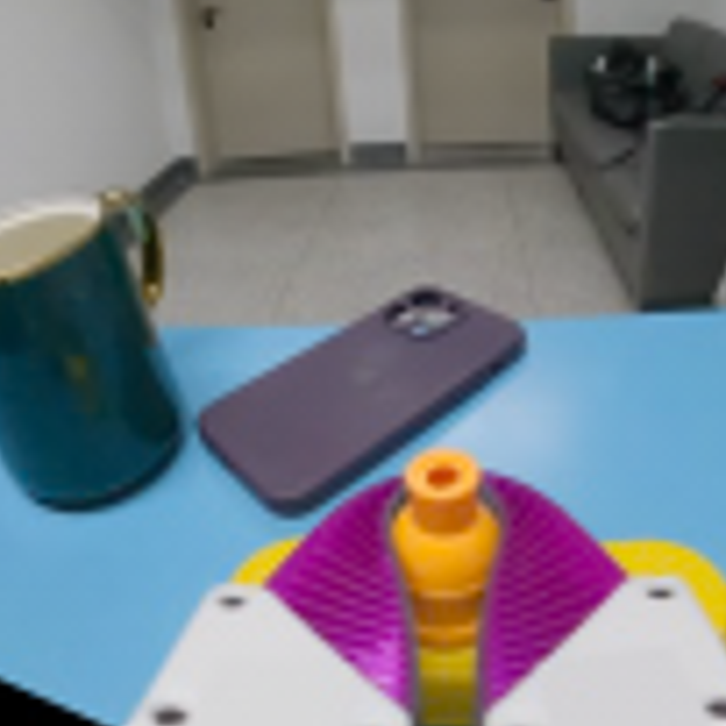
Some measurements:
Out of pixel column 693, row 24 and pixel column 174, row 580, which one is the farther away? I'd go with pixel column 693, row 24.
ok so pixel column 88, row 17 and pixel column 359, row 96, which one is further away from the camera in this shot Pixel column 359, row 96, by depth.
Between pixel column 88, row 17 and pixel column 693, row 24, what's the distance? ~9.4 feet
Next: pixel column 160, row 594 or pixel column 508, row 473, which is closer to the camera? Pixel column 160, row 594, it seems.
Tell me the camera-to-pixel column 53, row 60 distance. It's roughly 7.4 feet from the lens.
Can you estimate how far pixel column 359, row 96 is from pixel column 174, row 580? The distance is about 10.8 feet.
